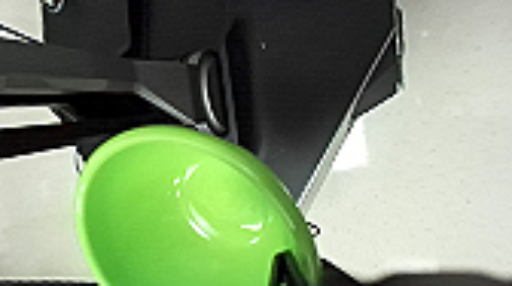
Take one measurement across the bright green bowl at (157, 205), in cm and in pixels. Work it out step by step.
Real size ≈ 11.5 cm
Edge pixels: (77, 205), (294, 205)
Size in the image = 294 − 77 = 217 px
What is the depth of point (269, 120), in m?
0.41
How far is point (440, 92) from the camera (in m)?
0.62
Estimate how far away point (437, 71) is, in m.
0.61
